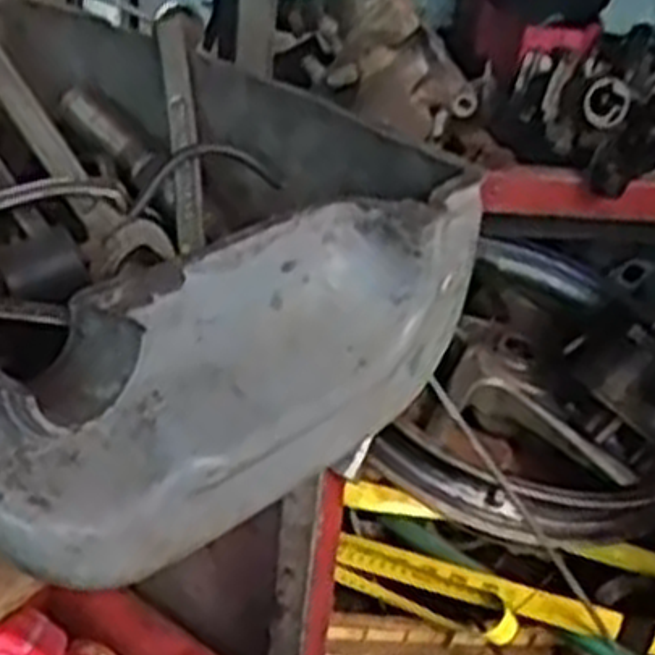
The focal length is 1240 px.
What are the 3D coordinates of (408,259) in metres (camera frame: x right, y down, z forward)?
(0.035, -0.029, 0.548)

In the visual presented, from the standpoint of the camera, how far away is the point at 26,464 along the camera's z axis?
45.3cm

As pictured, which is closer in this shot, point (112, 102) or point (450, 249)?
point (450, 249)

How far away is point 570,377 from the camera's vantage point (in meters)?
1.075

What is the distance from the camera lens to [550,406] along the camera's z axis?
3.627 ft

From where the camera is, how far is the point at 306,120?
64.4 centimetres

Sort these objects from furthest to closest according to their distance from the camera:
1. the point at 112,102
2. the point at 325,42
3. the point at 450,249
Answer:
the point at 325,42, the point at 112,102, the point at 450,249

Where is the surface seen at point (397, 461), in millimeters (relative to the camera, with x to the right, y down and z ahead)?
(57, 111, 1036)

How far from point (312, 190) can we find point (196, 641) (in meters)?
0.437

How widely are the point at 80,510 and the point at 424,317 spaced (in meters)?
0.187

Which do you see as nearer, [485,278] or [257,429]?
[257,429]

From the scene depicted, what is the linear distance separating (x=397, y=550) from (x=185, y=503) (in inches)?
21.32

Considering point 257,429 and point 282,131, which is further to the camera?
point 282,131

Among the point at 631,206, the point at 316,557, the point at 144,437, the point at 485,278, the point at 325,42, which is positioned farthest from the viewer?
the point at 485,278

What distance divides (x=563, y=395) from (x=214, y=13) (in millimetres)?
559

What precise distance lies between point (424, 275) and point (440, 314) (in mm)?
32

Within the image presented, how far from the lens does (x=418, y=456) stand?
40.50 inches

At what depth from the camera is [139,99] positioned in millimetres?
723

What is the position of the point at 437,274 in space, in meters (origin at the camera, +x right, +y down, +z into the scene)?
(0.048, -0.023, 0.556)

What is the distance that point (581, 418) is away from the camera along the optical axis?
1.078 metres

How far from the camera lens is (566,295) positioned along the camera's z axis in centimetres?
129.1

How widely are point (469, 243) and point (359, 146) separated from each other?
0.085 metres

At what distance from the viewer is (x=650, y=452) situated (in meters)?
1.055
